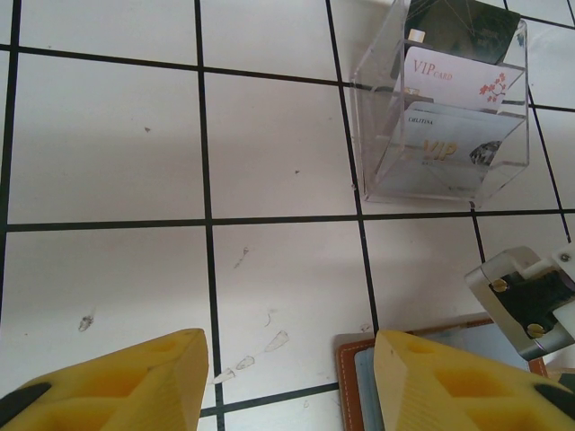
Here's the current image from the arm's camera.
gripper move toward the card holder at (442, 125): right by 4 inches / up by 1 inch / forward by 6 inches
